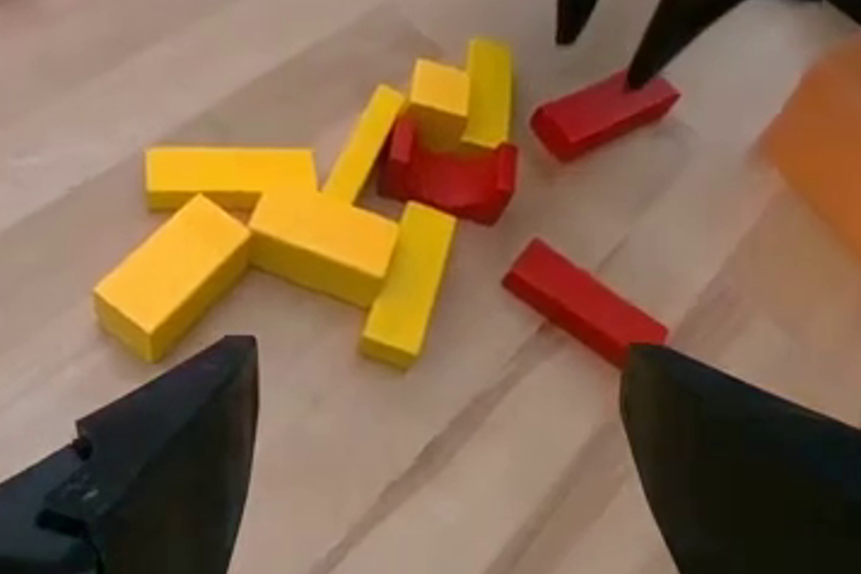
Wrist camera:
1. Of the two, the red block at (577, 121) and the yellow block at (184, 266), which is closest to the camera?
The yellow block.
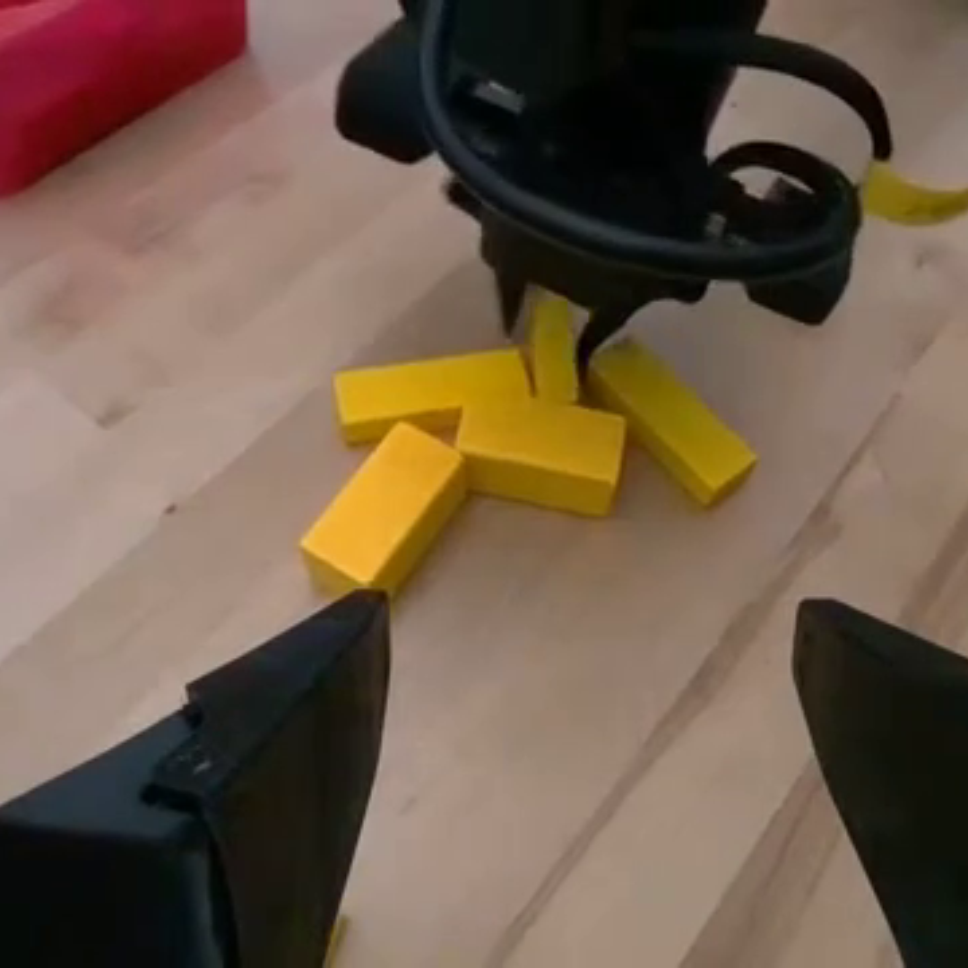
2. Of the two, the red bin and the small yellow block at (541, 447), which is closest to the camera?
The small yellow block.
